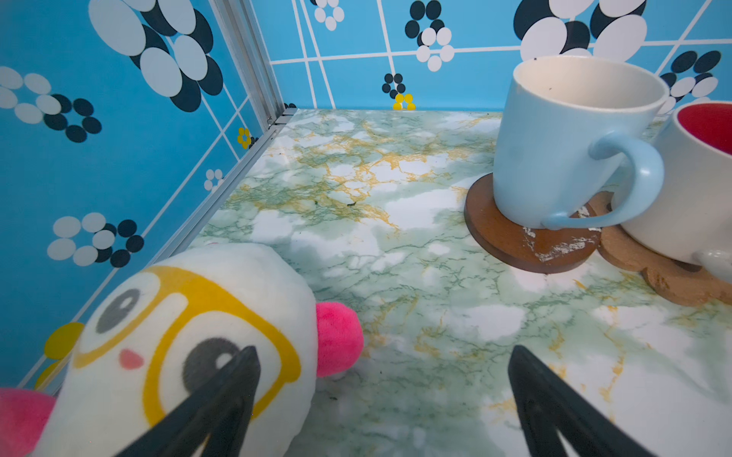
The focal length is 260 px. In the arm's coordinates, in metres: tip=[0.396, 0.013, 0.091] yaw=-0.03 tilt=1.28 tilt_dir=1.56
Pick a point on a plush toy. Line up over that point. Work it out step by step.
Plush toy: pixel (222, 299)
Going straight down, the gripper lands at: (387, 415)
Error right in the image ~ -0.073 m
Error up in the image ~ 0.027 m
Image right, in the arm's axes = (cos(yaw), sin(yaw)) = (cos(-0.03), sin(-0.03)) = (1.000, -0.030)
Image up, in the arm's axes = (-sin(yaw), cos(yaw)) = (0.030, 1.000)
Move = error right * image right + error up * image up = -0.073 * (1.000, -0.030) + 0.027 * (0.030, 1.000) = (-0.072, 0.029) m
New position = tip + move = (0.396, 0.013) + (-0.072, 0.029) = (0.324, 0.042) m
Distance to move = sqrt((-0.072)**2 + 0.029**2) = 0.078 m
Lined up before moving (within 0.02 m)? 0.078 >= 0.02, so no
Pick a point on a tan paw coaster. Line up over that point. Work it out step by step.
Tan paw coaster: pixel (679, 281)
Going straight down, the gripper lands at: (387, 415)
Error right in the image ~ 0.220 m
Error up in the image ~ 0.071 m
Image right, in the arm's axes = (cos(yaw), sin(yaw)) = (cos(-0.03), sin(-0.03)) = (1.000, -0.030)
Image up, in the arm's axes = (-sin(yaw), cos(yaw)) = (0.030, 1.000)
Move = error right * image right + error up * image up = 0.220 * (1.000, -0.030) + 0.071 * (0.030, 1.000) = (0.222, 0.064) m
New position = tip + move = (0.396, 0.013) + (0.222, 0.064) = (0.618, 0.077) m
Distance to move = sqrt(0.222**2 + 0.064**2) = 0.231 m
Lined up before moving (within 0.02 m)? 0.231 >= 0.02, so no
